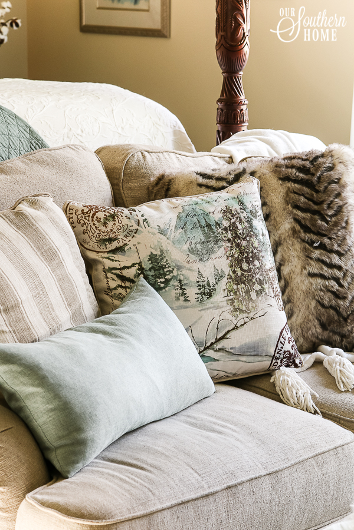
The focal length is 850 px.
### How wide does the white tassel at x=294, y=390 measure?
0.06 m.

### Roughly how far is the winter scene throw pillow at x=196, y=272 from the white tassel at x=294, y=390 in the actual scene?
0.31 m.

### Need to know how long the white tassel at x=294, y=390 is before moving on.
0.12 m.

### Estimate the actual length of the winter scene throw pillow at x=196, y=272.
0.57 m.

